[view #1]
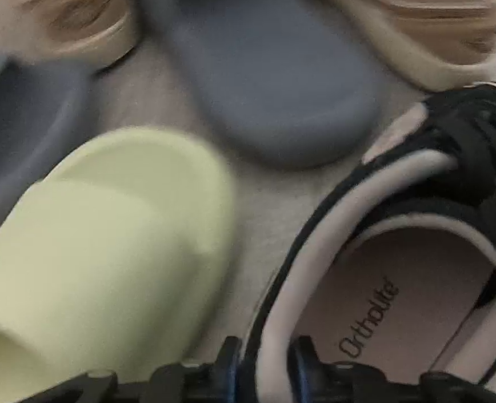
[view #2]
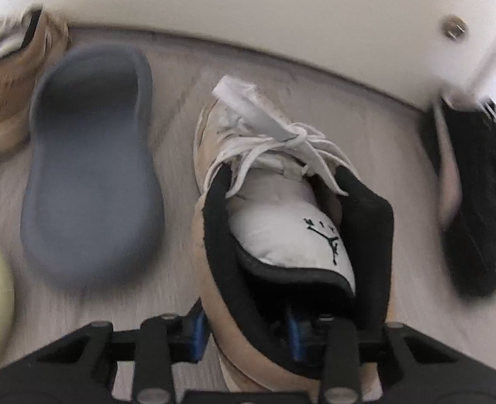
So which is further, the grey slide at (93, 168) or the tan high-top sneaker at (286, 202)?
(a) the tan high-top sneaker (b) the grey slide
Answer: (b)
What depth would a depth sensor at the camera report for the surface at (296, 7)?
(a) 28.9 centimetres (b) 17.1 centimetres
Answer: (a)
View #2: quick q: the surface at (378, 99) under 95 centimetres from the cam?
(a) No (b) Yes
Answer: (b)
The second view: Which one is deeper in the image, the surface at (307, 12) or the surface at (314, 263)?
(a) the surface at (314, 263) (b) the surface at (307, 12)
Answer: (b)
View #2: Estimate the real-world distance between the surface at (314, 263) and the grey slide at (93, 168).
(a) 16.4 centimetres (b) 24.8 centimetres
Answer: (a)
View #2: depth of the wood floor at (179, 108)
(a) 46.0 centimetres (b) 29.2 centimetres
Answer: (b)
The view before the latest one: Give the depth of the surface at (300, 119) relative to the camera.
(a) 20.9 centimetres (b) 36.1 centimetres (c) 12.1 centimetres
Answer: (a)
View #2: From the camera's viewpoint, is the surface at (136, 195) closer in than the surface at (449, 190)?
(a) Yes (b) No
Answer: (a)
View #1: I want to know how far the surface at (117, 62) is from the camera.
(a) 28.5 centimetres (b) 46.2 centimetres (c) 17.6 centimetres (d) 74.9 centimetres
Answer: (a)
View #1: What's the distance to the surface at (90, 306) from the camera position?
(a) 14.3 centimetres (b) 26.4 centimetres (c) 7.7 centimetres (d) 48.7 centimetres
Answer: (a)
